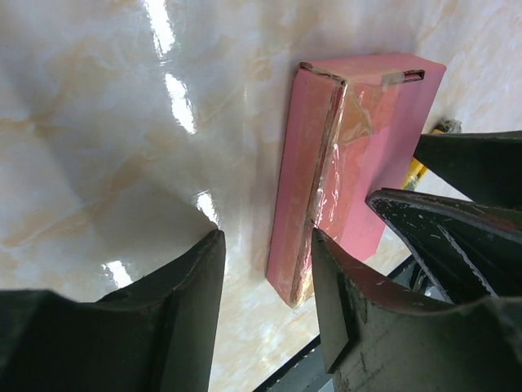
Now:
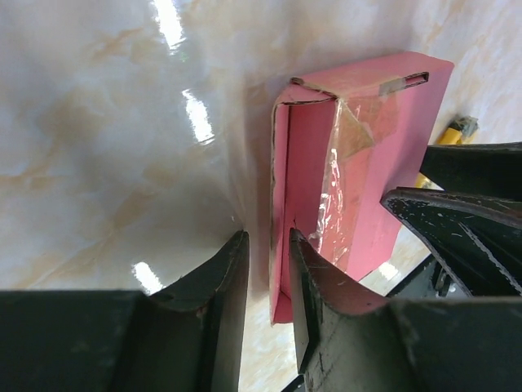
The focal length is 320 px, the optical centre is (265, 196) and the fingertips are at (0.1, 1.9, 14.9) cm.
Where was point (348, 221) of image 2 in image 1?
[342, 208]
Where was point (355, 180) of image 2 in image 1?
[351, 167]
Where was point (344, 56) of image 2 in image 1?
[345, 44]
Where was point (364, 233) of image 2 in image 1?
[355, 223]
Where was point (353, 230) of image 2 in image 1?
[345, 219]
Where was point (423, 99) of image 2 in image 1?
[418, 96]
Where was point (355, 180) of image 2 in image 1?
[352, 166]
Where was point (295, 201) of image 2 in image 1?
[296, 180]
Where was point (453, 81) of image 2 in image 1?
[443, 82]
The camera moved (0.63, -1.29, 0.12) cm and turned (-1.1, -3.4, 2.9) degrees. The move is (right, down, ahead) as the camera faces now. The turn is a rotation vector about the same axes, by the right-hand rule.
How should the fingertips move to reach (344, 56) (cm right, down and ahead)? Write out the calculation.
Same point in image 1: (345, 44)
Lens distortion: small
Without the rotation = (345, 44) rotated by (1.1, 3.4, -2.9) degrees = (358, 29)
Parallax in y = 29 - 56 = -27 px
Pixels from centre = 29 - 196 = -167 px
Depth = (focal length × move down - pixels from centre × move ahead) / parallax = (320 × (-1.29) - (-167) × 0.12) / (-27) = (-412.8 - (-20.04)) / (-27) = -392.76 / (-27) = 14.5 cm
Right of the camera = (x - centre x) × depth / focal length = (344 - 265) × 14.5 / 320 = 3.6 cm
Down from the camera = (y - centre y) × depth / focal length = (56 - 196) × 14.5 / 320 = -6.3 cm
From the fingertips = (right, down, depth) - fingertips = (3.6, -6.3, 14.5) - (0.1, 1.9, 14.9) = (3.5, -8.2, -0.4) cm
Between the fingers? no
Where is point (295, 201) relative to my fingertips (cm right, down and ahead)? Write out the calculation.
Same point in image 1: (296, 180)
Lens distortion: small
Without the rotation = (296, 180) rotated by (1.1, 3.4, -2.9) degrees = (314, 172)
Parallax in y = 172 - 201 = -29 px
Pixels from centre = 172 - 196 = -24 px
Depth = (focal length × move down - pixels from centre × move ahead) / parallax = (320 × (-1.29) - (-24) × 0.12) / (-29) = (-412.8 - (-2.88)) / (-29) = -409.92 / (-29) = 14.1 cm
Right of the camera = (x - centre x) × depth / focal length = (295 - 265) × 14.1 / 320 = 1.3 cm
Down from the camera = (y - centre y) × depth / focal length = (201 - 196) × 14.1 / 320 = 0.2 cm
From the fingertips = (right, down, depth) - fingertips = (1.3, 0.2, 14.1) - (0.1, 1.9, 14.9) = (1.2, -1.7, -0.8) cm
Between the fingers? maybe
